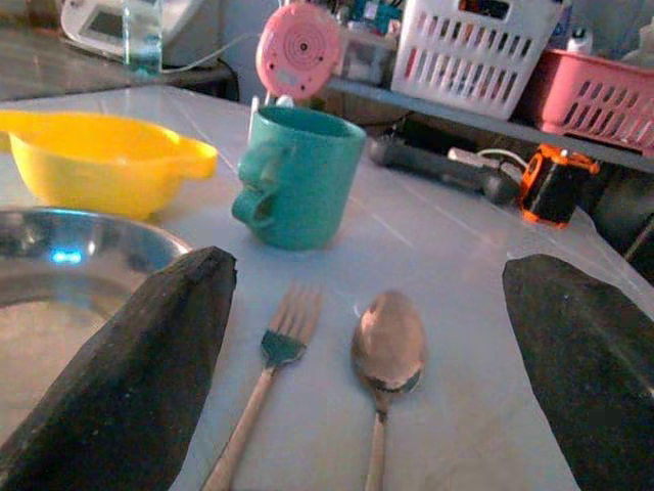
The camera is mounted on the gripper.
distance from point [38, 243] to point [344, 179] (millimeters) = 179
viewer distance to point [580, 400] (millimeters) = 70
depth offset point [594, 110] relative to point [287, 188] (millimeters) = 395
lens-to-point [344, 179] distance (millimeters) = 274
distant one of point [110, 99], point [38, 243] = point [110, 99]
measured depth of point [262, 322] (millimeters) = 233
